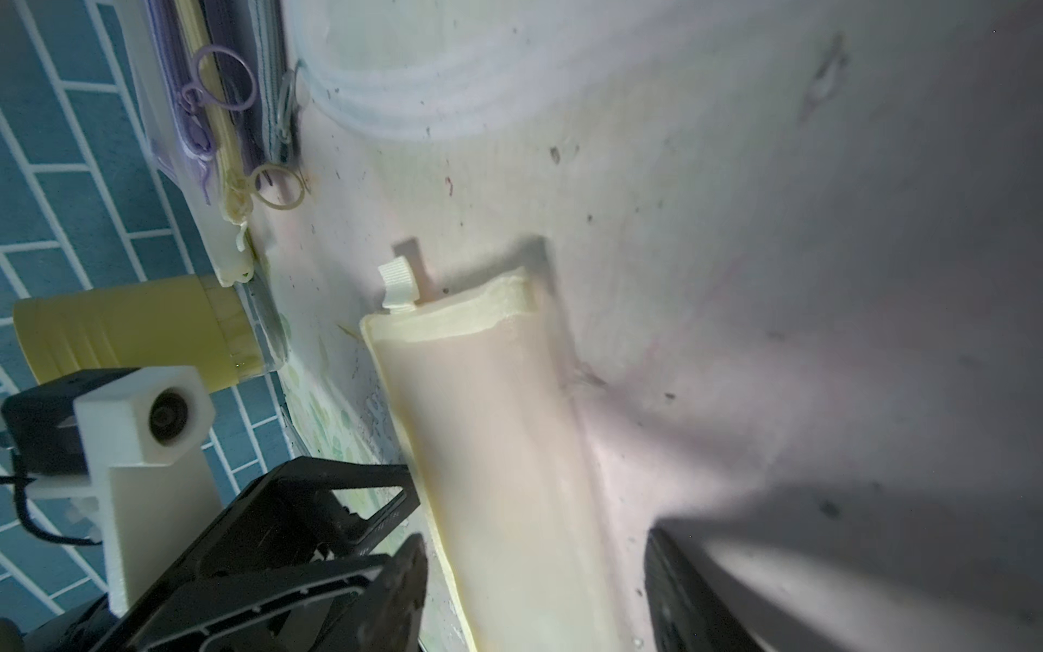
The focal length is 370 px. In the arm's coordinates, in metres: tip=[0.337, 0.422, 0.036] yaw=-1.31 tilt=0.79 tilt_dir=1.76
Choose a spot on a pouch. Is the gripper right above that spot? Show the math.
Pouch: at (496, 424)
Where the gripper would land: (576, 499)
Gap right in the picture ≈ -0.033 m
Gap up in the picture ≈ 0.010 m
Picture right, in the arm's axes = (cos(yaw), sin(yaw)) = (cos(-1.31), sin(-1.31)) = (0.258, -0.966)
Picture up, in the arm's axes = (-sin(yaw), cos(yaw)) = (0.966, 0.258)
Move = gap right × picture right + gap up × picture up = -0.033 × (0.258, -0.966) + 0.010 × (0.966, 0.258) = (0.001, 0.034) m
Target = tip + move = (0.337, 0.422) + (0.001, 0.034) = (0.338, 0.456) m
Length of the move = √(0.001² + 0.034²) = 0.034 m
Lined up (within 0.02 m)? 0.034 ≥ 0.02, so no
